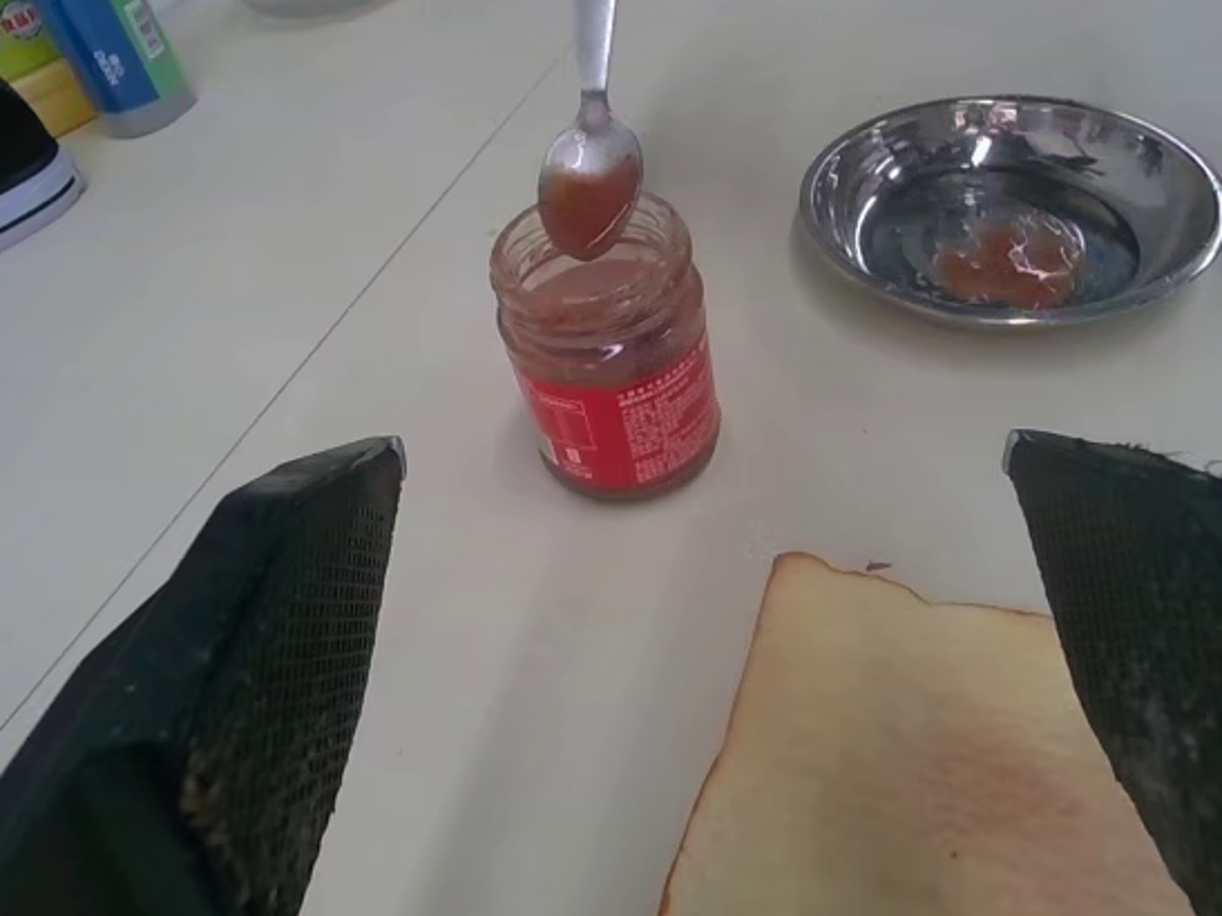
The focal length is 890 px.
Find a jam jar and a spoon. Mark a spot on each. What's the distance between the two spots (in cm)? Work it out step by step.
Jam jar: pixel (606, 340), depth ≈ 23.0 cm
Spoon: pixel (593, 177), depth ≈ 22.3 cm
Difference across the image ≈ 4.1 cm
Depth difference = 23.0 − 22.3 = 0.7 cm
Total distance = √(difference across the image² + depth difference²) = √(4.1² + 0.7²) = 4.2 cm
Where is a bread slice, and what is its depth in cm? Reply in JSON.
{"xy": [910, 769], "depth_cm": 18.5}
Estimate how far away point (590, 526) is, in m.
0.261
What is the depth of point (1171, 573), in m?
0.071
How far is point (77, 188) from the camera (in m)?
0.481
